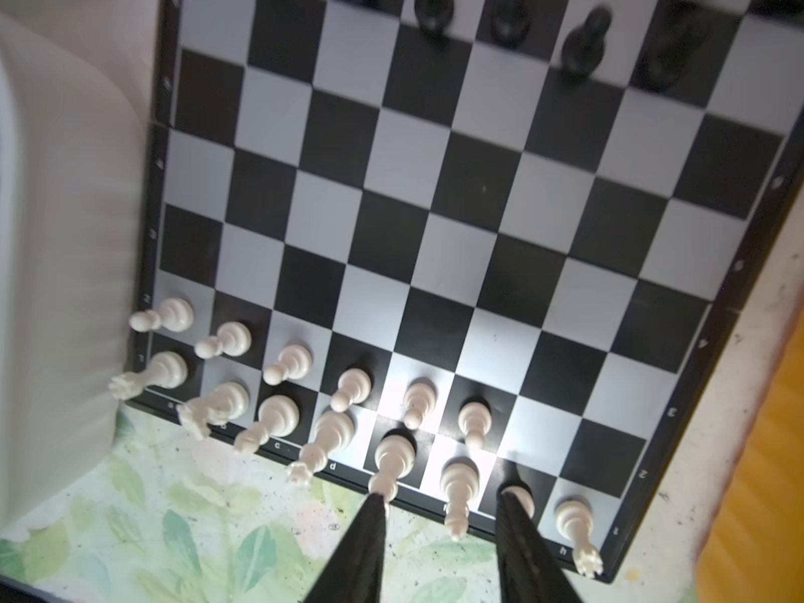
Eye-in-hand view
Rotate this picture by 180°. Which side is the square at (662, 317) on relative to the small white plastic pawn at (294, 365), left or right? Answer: Left.
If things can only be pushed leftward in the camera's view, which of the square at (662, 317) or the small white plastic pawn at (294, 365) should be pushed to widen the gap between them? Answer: The small white plastic pawn.
